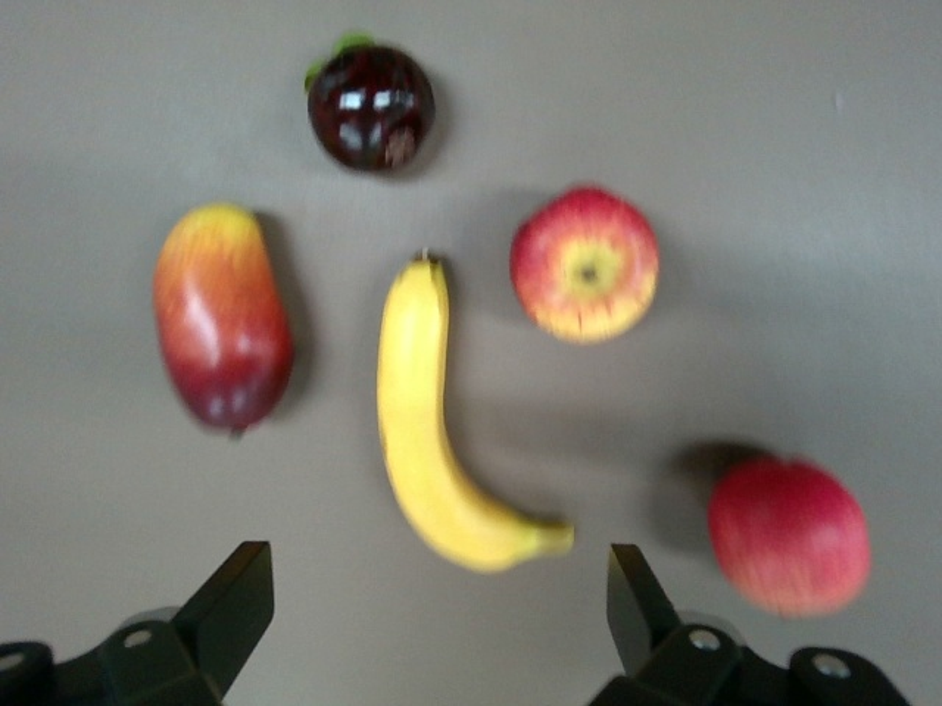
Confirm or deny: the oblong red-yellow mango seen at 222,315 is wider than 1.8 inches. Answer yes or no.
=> yes
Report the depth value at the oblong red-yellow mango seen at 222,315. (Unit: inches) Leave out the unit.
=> 11.1
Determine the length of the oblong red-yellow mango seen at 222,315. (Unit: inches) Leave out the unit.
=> 4.4
